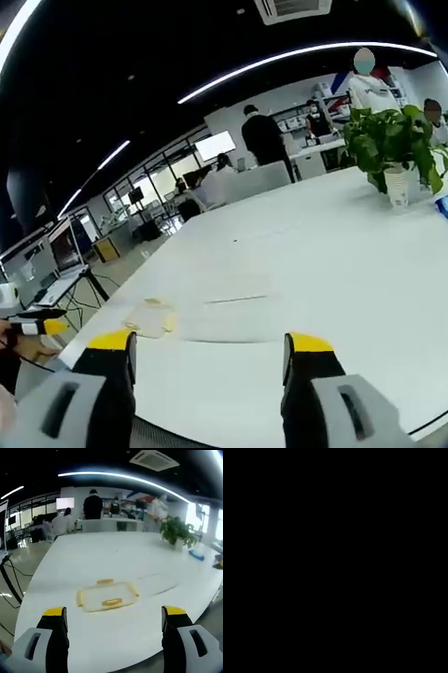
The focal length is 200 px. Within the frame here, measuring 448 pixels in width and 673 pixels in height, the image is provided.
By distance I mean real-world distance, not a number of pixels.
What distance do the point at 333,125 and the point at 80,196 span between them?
21.725ft

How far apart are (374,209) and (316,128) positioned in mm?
3764

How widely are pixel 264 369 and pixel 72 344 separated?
62.1cm

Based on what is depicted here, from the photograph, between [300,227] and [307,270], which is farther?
[300,227]

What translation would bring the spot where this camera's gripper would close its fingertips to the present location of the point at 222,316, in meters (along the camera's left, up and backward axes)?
(0.002, -0.117, -0.237)

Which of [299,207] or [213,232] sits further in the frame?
[213,232]

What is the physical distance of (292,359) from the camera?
7.0 cm

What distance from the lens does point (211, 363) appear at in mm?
257

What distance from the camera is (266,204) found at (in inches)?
37.30

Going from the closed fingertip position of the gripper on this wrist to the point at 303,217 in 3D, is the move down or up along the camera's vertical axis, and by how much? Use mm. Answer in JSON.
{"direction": "up", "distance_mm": 94}

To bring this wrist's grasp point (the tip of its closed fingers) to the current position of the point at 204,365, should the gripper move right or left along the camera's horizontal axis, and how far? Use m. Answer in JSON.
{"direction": "left", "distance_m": 0.028}

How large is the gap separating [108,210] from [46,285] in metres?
2.844

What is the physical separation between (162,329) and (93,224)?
547.5cm

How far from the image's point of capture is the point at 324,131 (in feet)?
10.847

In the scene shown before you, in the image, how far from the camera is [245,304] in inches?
14.53

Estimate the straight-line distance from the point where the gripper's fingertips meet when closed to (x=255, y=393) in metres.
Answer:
0.169

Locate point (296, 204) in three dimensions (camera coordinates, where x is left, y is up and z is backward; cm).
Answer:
(-30.3, 8.7, -78.4)

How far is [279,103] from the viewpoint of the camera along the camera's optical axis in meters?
4.144

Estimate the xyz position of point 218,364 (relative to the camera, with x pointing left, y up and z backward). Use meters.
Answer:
(0.004, -0.219, -0.251)

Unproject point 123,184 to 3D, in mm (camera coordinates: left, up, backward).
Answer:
(2819, 1184, -5006)

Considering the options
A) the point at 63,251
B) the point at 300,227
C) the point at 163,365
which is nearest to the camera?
the point at 163,365

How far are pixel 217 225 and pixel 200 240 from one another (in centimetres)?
13.5

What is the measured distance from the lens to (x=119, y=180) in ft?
16.226

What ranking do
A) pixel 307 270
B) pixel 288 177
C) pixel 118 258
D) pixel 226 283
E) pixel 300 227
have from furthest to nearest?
pixel 118 258 → pixel 288 177 → pixel 300 227 → pixel 226 283 → pixel 307 270

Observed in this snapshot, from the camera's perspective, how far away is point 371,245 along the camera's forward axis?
1.125 feet

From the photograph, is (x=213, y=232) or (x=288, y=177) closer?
(x=213, y=232)

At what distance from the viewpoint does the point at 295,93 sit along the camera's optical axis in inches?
153.07
